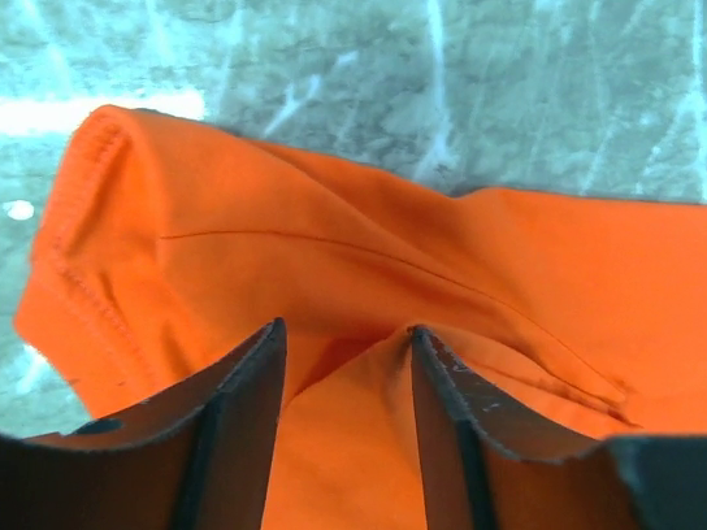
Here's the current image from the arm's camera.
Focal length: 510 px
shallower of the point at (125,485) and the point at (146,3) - the point at (125,485)
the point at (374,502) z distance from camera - 21.2 centimetres
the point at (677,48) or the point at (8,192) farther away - the point at (677,48)
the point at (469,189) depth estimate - 19.6 centimetres
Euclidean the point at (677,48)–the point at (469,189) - 10.0 centimetres
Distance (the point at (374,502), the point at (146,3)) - 20.2 centimetres
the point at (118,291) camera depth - 17.7 centimetres
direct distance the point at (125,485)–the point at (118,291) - 13.5 centimetres
